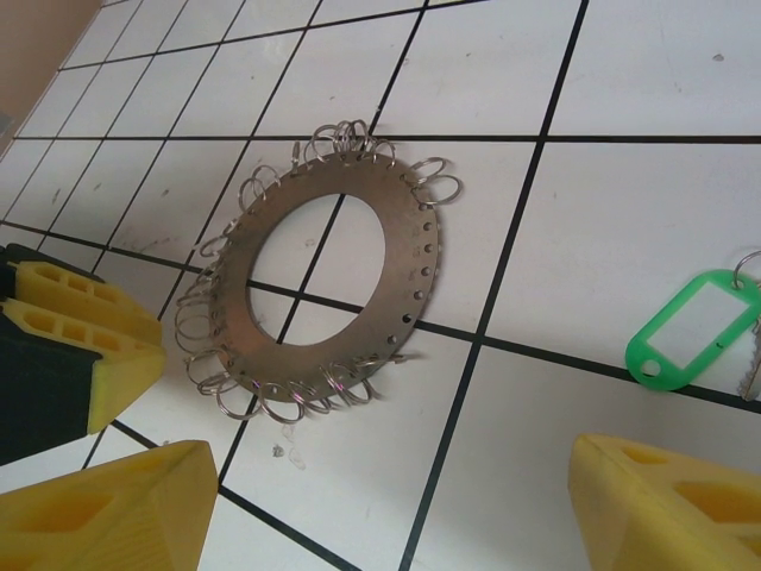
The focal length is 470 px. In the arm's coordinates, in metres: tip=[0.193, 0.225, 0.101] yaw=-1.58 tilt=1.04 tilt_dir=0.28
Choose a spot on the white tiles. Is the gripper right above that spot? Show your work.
White tiles: pixel (321, 274)
Where the gripper would land: (505, 499)
Error right in the picture ~ -0.078 m
Error up in the picture ~ 0.112 m
Picture right, in the arm's axes = (cos(yaw), sin(yaw)) = (cos(-1.58), sin(-1.58)) = (-0.009, -1.000)
Picture up, in the arm's axes = (-sin(yaw), cos(yaw)) = (1.000, -0.009)
Move = error right * picture right + error up * picture up = -0.078 * (-0.009, -1.000) + 0.112 * (1.000, -0.009) = (0.113, 0.077) m
Target = tip + move = (0.193, 0.225) + (0.113, 0.077) = (0.306, 0.302) m
Length of the move = sqrt(0.113**2 + 0.077**2) = 0.137 m
Lined up (within 0.02 m)? 0.137 >= 0.02, so no
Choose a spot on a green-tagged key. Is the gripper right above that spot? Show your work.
Green-tagged key: pixel (696, 327)
Where the gripper would land: (505, 499)
Error right in the picture ~ 0.073 m
Error up in the picture ~ 0.050 m
Picture right, in the arm's axes = (cos(yaw), sin(yaw)) = (cos(-1.58), sin(-1.58)) = (-0.009, -1.000)
Picture up, in the arm's axes = (-sin(yaw), cos(yaw)) = (1.000, -0.009)
Move = error right * picture right + error up * picture up = 0.073 * (-0.009, -1.000) + 0.050 * (1.000, -0.009) = (0.049, -0.073) m
Target = tip + move = (0.193, 0.225) + (0.049, -0.073) = (0.242, 0.152) m
Length of the move = sqrt(0.049**2 + (-0.073)**2) = 0.088 m
Lined up (within 0.02 m)? 0.088 >= 0.02, so no
